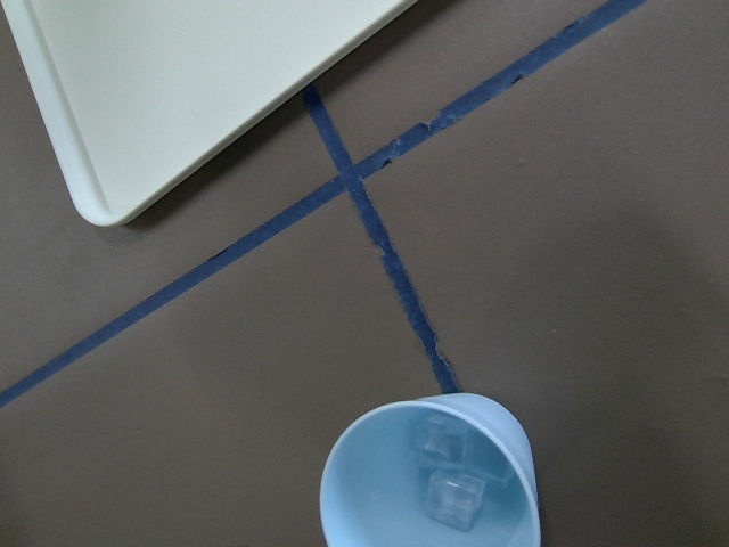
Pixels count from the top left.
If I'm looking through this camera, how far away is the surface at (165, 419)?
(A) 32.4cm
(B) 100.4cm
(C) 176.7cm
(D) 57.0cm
(A)
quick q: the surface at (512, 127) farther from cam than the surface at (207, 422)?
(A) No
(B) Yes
(A)
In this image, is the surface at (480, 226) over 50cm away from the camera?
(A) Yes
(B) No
(B)
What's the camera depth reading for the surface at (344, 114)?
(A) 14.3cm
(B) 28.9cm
(B)
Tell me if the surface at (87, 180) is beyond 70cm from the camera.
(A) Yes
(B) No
(B)
